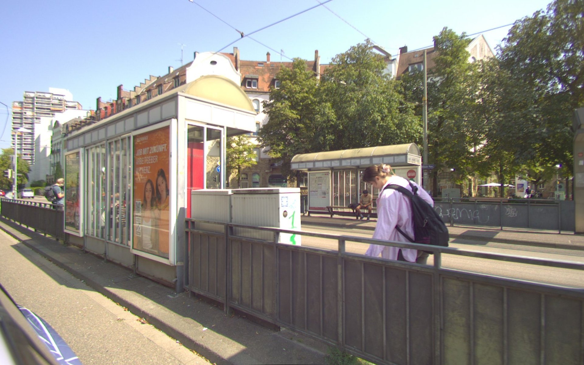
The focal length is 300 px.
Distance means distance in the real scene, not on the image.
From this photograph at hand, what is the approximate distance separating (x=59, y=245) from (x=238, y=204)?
6.85m

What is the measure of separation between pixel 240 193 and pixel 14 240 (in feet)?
32.3

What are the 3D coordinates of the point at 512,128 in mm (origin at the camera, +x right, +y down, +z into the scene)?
(11190, -2571, 15125)

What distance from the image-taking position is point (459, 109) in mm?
17635

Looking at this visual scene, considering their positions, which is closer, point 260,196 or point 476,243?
point 260,196

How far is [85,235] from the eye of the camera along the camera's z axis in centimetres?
644

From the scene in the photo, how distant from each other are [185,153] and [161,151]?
0.39 m

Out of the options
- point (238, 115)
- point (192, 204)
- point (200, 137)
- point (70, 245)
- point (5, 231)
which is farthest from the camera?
point (5, 231)

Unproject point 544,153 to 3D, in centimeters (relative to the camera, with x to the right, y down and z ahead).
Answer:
(1438, -150, 1697)

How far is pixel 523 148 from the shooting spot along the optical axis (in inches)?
703

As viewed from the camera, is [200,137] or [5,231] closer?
[200,137]

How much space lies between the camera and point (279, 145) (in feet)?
89.8

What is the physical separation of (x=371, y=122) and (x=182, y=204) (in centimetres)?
1877

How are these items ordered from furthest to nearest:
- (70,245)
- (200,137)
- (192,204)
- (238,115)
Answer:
1. (70,245)
2. (238,115)
3. (200,137)
4. (192,204)

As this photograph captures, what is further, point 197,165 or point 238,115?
point 238,115

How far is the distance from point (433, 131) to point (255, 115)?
20.5 metres

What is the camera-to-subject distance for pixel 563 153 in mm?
17330

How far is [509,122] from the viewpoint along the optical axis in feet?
55.3

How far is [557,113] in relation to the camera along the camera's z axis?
14775 millimetres

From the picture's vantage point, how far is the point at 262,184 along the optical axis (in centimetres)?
312

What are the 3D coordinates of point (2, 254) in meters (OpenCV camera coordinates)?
(-6.68, 1.65, 7.12)

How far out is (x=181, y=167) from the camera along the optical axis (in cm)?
394

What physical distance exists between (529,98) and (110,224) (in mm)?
18357
